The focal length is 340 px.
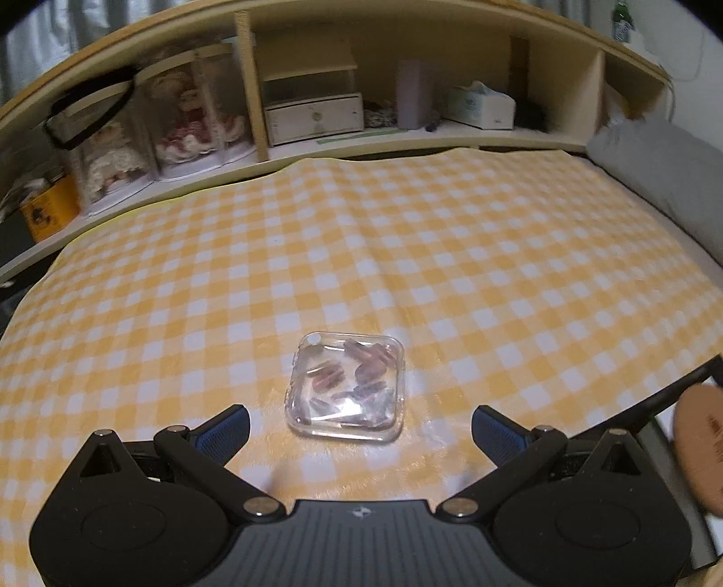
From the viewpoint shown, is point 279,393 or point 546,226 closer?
point 279,393

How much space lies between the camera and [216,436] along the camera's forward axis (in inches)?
4.23

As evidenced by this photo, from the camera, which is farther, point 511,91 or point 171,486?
point 511,91

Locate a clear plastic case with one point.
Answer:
(347,387)

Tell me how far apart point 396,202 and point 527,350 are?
0.24m

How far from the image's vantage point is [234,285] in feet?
0.96

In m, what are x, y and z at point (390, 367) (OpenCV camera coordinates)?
(0.021, 0.026, 0.235)

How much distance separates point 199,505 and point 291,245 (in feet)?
0.99

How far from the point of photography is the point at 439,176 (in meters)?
0.43

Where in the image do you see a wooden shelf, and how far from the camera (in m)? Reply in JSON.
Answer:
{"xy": [362, 140], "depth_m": 0.495}

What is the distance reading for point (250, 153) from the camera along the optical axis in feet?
1.61

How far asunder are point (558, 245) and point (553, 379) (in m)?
0.18

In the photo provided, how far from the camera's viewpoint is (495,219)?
360 mm

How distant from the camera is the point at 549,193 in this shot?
0.41m

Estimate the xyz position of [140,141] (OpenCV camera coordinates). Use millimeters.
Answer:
(-391, -336, 435)

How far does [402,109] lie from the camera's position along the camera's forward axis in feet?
1.70

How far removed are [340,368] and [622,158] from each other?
2.212ft

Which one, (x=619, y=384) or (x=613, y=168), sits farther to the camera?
(x=613, y=168)

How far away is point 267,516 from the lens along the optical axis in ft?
0.19
